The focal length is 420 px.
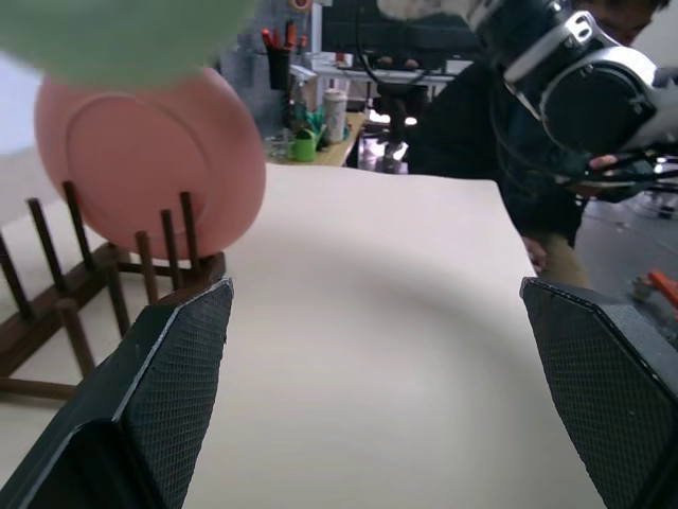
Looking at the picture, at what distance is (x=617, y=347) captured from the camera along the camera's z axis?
0.223 feet

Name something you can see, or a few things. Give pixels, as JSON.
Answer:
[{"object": "pink plate", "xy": [148, 159]}]

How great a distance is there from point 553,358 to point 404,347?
0.246 meters

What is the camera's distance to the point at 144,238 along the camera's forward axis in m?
0.283

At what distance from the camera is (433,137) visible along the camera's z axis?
3.065 feet

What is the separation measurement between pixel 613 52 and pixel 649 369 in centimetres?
29.1

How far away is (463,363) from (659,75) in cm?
23.2

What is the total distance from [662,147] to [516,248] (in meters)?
0.220

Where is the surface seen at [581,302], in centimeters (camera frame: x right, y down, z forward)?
(4.5, 0.9, 7.8)

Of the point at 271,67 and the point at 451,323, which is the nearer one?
the point at 451,323

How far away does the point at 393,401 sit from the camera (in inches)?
11.03

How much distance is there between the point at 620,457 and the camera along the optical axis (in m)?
0.067

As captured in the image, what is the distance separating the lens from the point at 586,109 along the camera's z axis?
11.04 inches

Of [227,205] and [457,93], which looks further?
[457,93]

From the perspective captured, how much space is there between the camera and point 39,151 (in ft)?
1.133

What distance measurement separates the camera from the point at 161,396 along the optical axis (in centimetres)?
6.6

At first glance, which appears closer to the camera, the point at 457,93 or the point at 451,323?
the point at 451,323

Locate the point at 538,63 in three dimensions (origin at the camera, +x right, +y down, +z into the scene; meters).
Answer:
(0.139, -0.136, 0.289)
